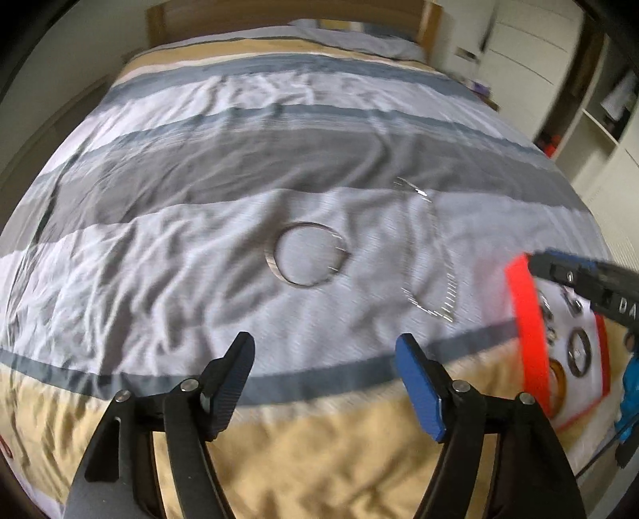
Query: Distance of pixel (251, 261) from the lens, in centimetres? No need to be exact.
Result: 21 cm
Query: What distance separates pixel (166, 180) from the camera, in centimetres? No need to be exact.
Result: 25 cm
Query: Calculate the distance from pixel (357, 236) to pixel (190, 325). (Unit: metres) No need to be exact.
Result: 0.17 m
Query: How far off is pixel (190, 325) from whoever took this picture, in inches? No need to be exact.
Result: 7 in
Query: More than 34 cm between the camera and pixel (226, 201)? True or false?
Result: false
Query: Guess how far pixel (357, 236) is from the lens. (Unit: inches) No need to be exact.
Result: 9 in
